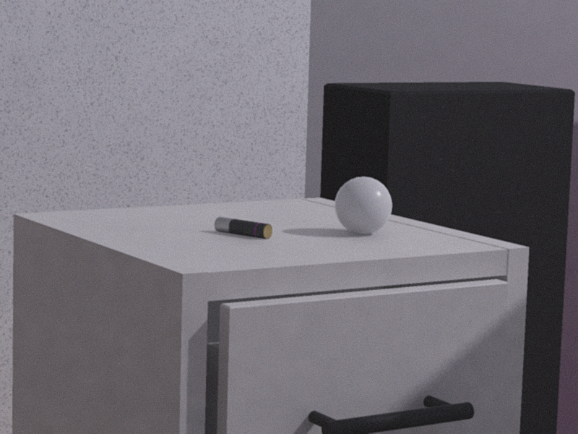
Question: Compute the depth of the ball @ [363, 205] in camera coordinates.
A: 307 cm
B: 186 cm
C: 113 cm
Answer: C: 113 cm

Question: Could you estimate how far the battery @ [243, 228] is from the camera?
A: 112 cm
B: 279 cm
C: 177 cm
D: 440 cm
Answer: A: 112 cm

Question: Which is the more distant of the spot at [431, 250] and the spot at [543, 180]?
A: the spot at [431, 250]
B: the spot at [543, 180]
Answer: B: the spot at [543, 180]

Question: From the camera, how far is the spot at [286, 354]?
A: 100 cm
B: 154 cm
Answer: A: 100 cm

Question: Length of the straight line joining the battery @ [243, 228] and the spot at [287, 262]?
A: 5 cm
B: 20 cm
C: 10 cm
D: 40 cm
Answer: C: 10 cm

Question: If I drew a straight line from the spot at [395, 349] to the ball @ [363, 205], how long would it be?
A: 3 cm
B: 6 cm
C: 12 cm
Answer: C: 12 cm

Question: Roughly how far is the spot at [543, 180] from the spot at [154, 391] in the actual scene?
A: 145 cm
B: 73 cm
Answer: A: 145 cm

